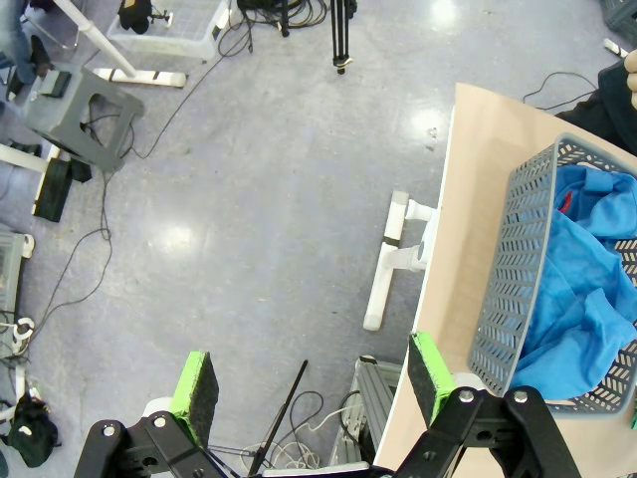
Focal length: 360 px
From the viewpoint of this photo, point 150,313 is 1.32 meters away.
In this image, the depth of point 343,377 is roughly 1.30 meters.
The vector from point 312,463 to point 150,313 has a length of 0.89 meters.
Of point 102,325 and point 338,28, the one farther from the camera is point 102,325.
